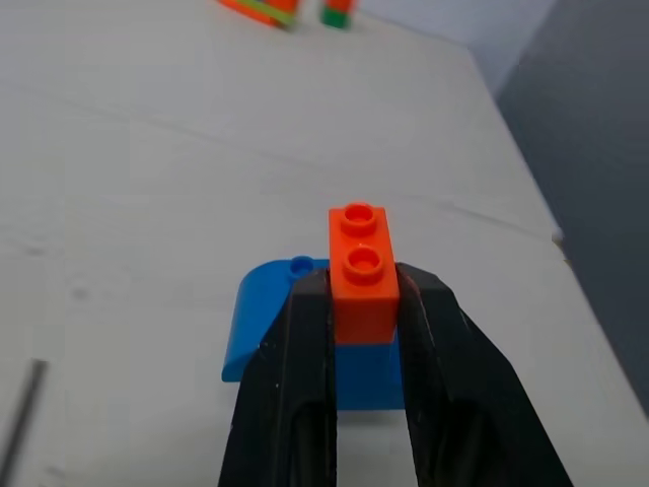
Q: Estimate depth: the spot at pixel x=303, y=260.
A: about 13.2 centimetres
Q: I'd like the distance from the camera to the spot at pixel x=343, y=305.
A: about 8.7 centimetres
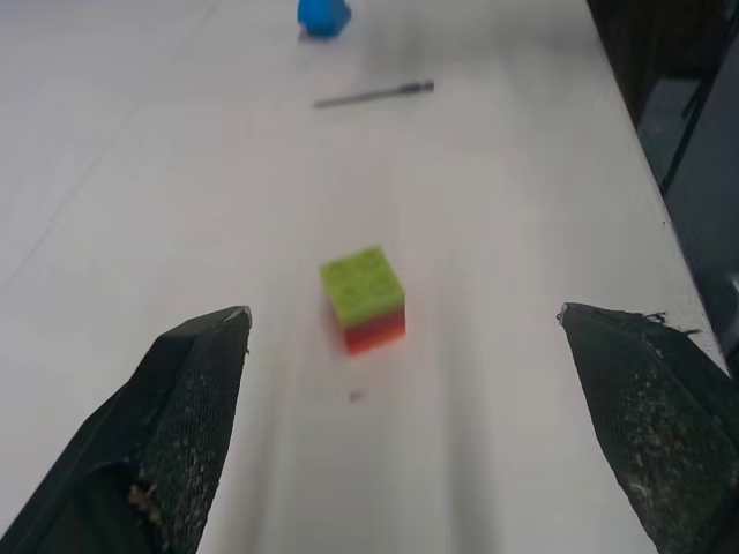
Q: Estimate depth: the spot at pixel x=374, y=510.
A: about 17.4 centimetres
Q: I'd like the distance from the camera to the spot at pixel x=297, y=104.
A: about 36.5 centimetres
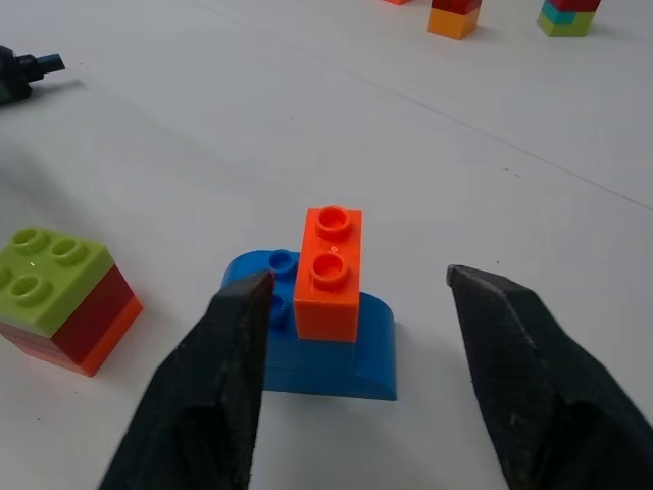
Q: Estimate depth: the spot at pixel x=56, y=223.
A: about 18.9 centimetres
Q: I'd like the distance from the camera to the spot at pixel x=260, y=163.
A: about 21.7 centimetres
